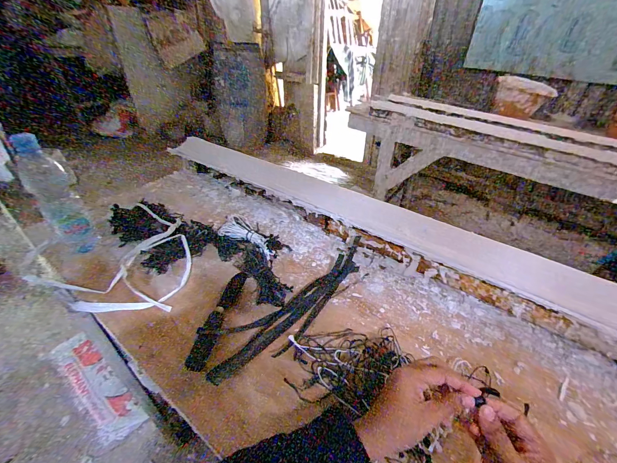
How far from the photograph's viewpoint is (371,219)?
24.52 inches

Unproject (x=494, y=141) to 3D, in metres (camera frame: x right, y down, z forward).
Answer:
(0.740, -0.357, 1.159)

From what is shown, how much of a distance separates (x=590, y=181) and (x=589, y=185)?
15mm

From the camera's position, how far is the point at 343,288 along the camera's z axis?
55.7 centimetres

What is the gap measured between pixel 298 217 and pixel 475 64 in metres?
1.824

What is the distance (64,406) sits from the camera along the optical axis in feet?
3.456

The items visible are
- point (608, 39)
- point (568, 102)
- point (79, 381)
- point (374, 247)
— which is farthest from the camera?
point (568, 102)

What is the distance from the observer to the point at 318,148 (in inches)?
109.81

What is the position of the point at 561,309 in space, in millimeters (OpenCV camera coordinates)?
(410, 127, 464)

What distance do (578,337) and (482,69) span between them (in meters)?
1.884

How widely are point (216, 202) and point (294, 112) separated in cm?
196.3

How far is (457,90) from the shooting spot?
6.394ft

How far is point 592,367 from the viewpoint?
1.440ft

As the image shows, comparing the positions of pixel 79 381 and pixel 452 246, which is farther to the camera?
pixel 79 381

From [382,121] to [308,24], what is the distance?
4.653 ft

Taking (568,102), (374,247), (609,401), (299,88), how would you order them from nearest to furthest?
(609,401), (374,247), (568,102), (299,88)

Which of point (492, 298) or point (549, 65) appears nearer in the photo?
point (492, 298)

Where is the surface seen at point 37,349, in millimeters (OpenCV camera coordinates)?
(-1093, 477, 1177)

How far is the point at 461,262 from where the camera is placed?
0.534m

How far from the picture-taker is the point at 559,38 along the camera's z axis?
1.539 metres

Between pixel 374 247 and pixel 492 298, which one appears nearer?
pixel 492 298

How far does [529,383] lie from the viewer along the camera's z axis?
41.8 cm

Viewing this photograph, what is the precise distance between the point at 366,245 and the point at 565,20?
1.834 m
